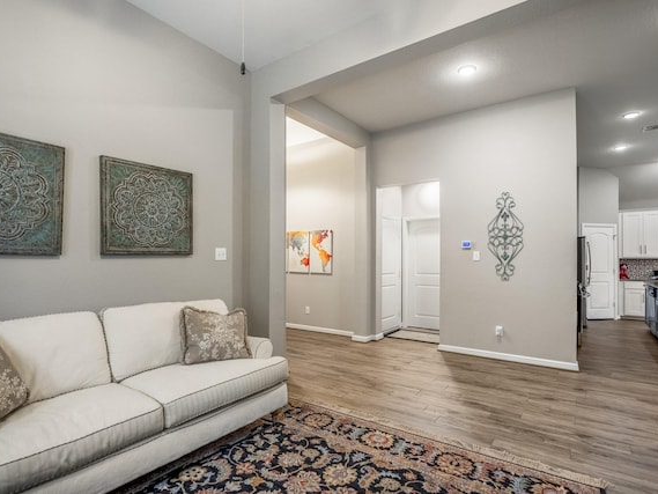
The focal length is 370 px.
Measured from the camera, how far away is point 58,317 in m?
2.35

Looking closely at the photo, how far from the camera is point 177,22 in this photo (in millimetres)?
3189

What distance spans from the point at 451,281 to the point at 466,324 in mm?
564

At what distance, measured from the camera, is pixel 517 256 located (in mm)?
4287

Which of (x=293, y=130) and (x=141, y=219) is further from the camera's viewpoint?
(x=293, y=130)

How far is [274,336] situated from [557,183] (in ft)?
11.4

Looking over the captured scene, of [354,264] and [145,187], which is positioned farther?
[354,264]

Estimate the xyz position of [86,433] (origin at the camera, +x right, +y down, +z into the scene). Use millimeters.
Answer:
(-1126, 865, 1746)

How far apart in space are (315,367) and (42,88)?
134 inches

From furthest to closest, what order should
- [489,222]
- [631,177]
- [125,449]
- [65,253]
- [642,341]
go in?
[631,177], [642,341], [489,222], [65,253], [125,449]

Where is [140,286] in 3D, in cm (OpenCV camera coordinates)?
(-151, 32, 300)

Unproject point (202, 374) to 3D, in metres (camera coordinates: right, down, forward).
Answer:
(-0.81, 0.82, 2.42)

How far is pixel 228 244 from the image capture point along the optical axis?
3682mm

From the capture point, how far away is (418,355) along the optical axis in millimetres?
4611

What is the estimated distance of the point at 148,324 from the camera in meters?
2.66

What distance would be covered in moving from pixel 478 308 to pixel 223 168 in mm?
3383

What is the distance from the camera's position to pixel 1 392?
1791 millimetres

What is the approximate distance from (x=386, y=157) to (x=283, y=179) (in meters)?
2.18

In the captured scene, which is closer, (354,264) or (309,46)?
(309,46)

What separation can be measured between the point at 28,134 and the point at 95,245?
81cm

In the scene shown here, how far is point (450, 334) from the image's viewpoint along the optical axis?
4.76m

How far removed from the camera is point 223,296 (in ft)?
11.9

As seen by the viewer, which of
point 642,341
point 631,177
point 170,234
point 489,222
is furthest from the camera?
point 631,177
